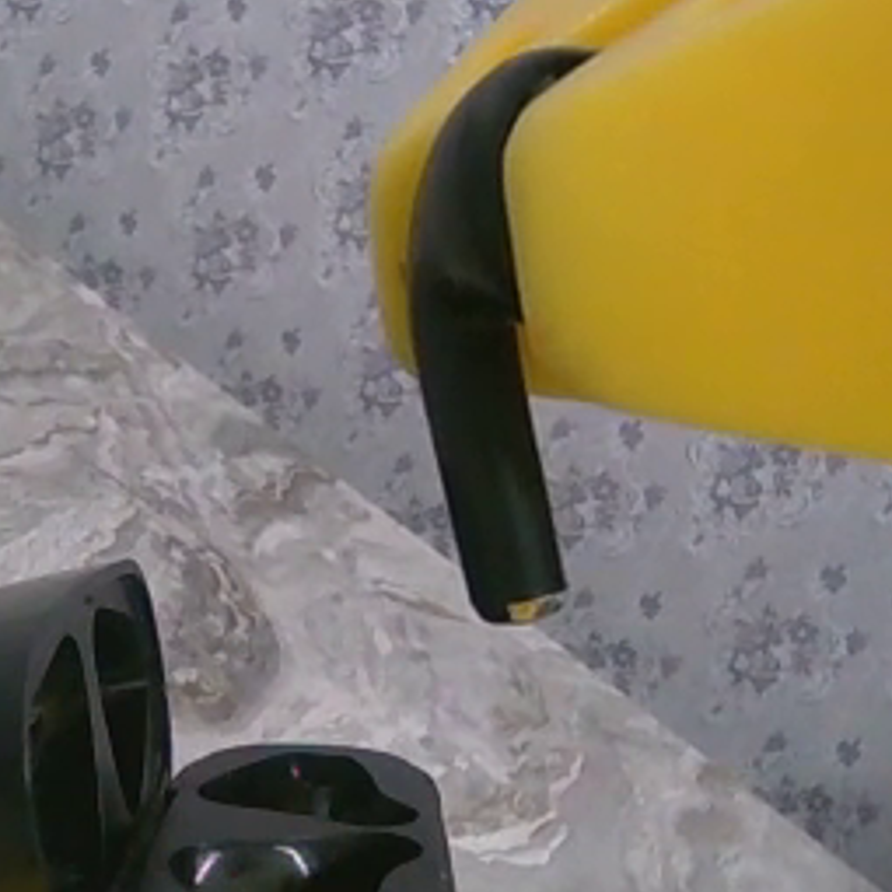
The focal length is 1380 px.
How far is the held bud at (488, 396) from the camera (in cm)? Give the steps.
True size ~ 3.1 cm
Edges: (479, 609), (503, 68)
Size in pixels = sqrt((503 - 479)**2 + (609 - 68)**2) = 542 px
Depth = focal length * true size / size in pixels = 1380 * 3.1 / 542 = 7.9 cm
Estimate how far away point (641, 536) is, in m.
0.682
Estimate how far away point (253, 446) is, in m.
0.641
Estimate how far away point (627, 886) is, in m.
0.497
